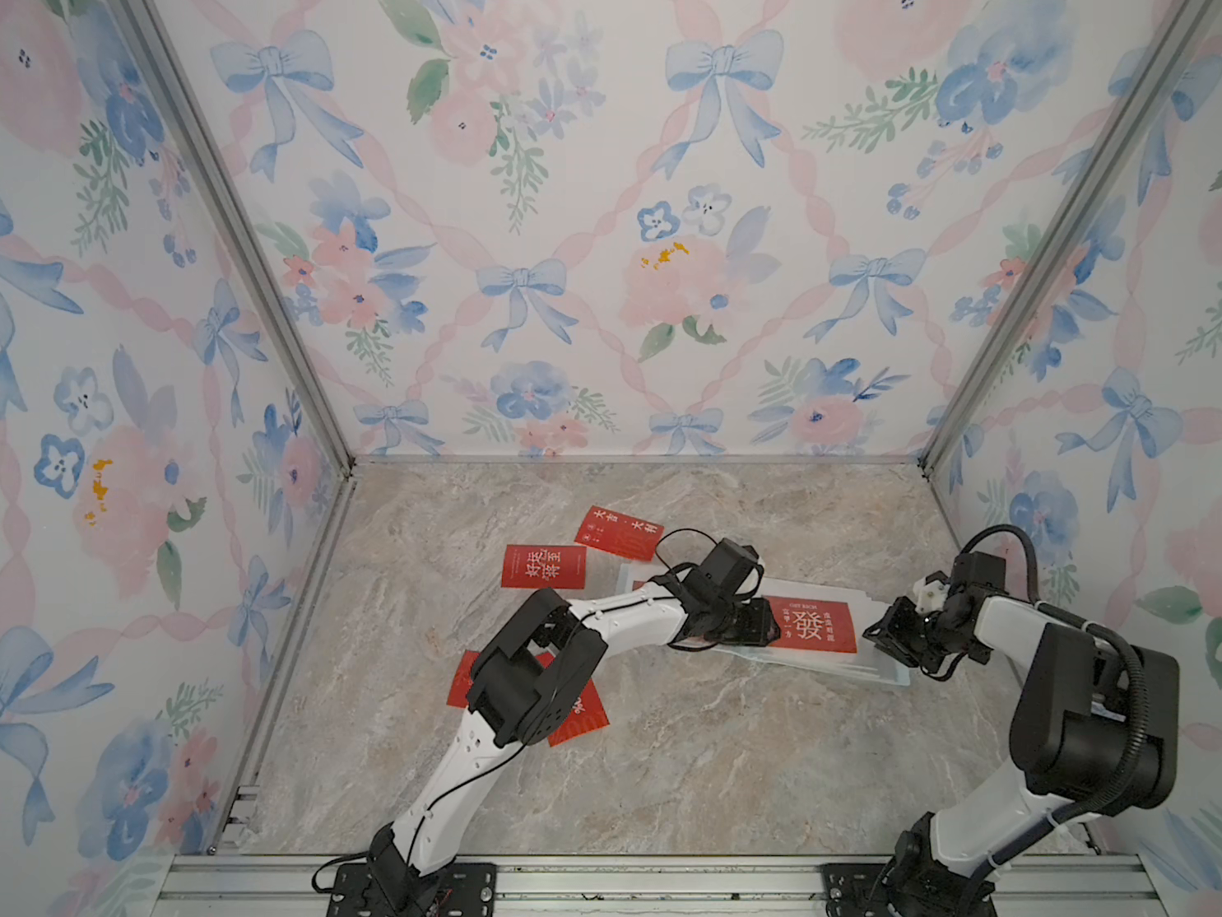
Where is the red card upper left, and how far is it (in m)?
(522, 563), 1.065 m
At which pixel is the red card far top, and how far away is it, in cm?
(619, 532), 111.4 cm
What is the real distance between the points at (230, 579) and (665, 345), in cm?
78.6
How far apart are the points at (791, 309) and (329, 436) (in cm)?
87.5
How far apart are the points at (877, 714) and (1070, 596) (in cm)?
33.1
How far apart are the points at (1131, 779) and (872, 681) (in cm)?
49.6
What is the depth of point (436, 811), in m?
0.624
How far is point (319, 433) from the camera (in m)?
1.171
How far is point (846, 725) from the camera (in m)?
0.901
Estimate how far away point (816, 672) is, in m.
0.949
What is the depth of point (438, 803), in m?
0.623
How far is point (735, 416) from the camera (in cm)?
119.7
